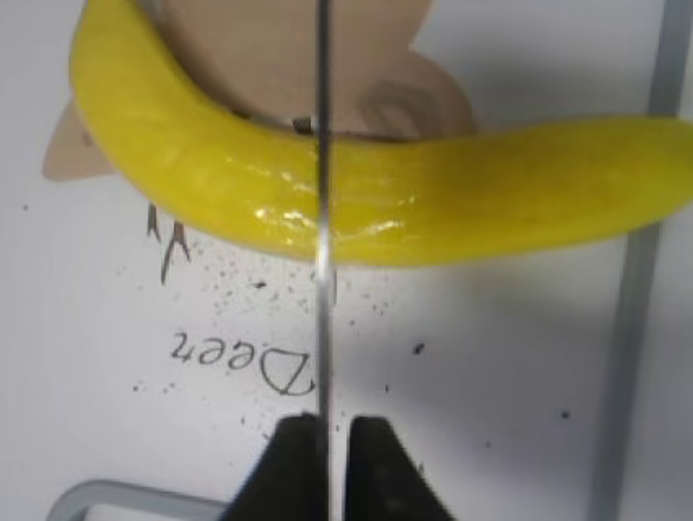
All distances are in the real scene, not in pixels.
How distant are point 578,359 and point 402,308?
0.051m

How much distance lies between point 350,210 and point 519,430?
0.084 m

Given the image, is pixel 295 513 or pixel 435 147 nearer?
pixel 295 513

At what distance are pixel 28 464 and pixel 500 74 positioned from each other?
0.189m

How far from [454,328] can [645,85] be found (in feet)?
0.283

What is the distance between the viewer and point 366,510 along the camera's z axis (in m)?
0.092

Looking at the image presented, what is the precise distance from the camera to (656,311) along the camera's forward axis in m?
0.232

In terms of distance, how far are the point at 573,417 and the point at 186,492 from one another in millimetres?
118

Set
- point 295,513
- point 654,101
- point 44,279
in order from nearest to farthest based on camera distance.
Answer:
1. point 295,513
2. point 654,101
3. point 44,279

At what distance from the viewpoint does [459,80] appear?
9.18 inches

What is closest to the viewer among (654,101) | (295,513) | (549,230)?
(295,513)

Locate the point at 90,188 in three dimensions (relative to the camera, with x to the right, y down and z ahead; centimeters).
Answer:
(-8.0, -2.3, 24.7)

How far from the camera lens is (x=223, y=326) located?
0.795ft

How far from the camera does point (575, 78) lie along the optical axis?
0.230 m

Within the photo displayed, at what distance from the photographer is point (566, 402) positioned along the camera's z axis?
231 millimetres

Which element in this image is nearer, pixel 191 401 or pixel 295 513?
pixel 295 513

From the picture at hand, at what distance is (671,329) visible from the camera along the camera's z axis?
0.232 metres

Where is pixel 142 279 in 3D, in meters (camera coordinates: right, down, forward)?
(-0.063, 0.006, 0.245)

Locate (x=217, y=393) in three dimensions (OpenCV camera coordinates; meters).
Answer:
(-0.040, 0.041, 0.243)

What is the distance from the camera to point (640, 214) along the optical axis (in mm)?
200

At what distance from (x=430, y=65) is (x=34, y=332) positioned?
14.7cm

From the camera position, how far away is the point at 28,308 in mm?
251
